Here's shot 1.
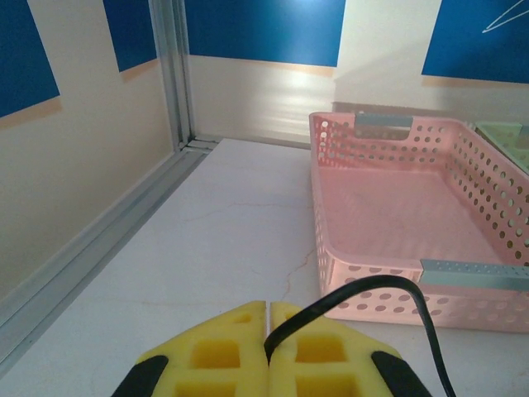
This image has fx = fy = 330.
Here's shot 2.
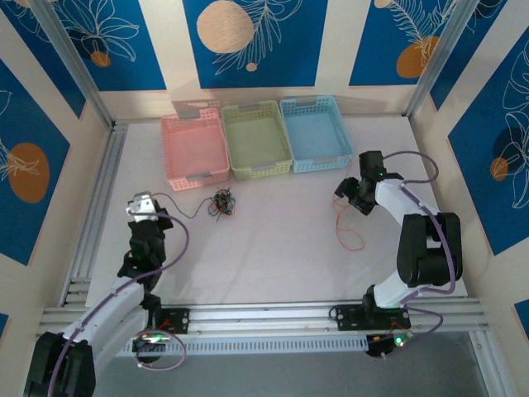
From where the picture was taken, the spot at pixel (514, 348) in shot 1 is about 0.26 m away.
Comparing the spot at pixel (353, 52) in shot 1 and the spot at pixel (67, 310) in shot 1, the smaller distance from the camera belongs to the spot at pixel (67, 310) in shot 1.
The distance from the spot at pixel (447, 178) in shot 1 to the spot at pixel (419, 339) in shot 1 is 0.27 m.
